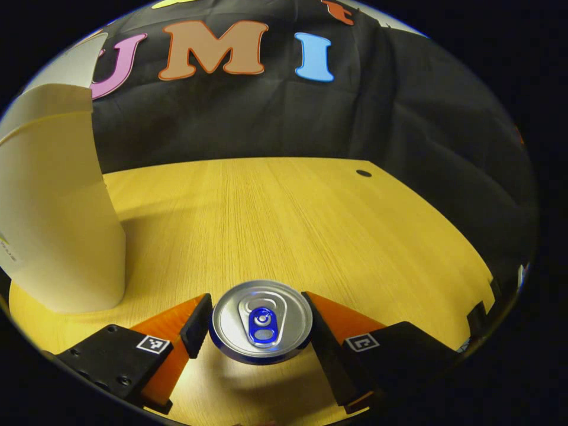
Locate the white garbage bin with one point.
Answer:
(55, 225)

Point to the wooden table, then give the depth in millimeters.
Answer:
(261, 219), 313 millimeters

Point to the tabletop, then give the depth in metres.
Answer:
[363,173], 0.567 metres

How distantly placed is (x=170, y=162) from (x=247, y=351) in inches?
26.86

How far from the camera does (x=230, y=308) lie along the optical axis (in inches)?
3.91

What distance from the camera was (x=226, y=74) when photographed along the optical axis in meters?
0.420

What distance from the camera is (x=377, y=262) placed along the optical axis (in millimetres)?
257

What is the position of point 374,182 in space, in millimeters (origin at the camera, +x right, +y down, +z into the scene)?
(277, -103, 517)

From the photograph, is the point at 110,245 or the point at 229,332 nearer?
the point at 229,332

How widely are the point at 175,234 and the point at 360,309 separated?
0.289 m

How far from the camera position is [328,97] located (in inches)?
21.70

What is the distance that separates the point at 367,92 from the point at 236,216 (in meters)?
0.743

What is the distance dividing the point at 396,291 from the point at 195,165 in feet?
1.871

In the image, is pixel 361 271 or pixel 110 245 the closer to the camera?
pixel 110 245

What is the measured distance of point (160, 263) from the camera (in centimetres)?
20.5

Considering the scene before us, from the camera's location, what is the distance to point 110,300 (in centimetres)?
12.0

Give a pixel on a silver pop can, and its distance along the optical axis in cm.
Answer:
[261, 319], 9.6 cm

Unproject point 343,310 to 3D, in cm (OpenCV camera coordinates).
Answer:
(4.4, 7.6, 11.1)

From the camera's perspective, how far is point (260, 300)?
106 millimetres

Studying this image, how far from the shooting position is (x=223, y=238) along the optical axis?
10.38 inches

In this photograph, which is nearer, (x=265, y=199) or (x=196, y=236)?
(x=196, y=236)
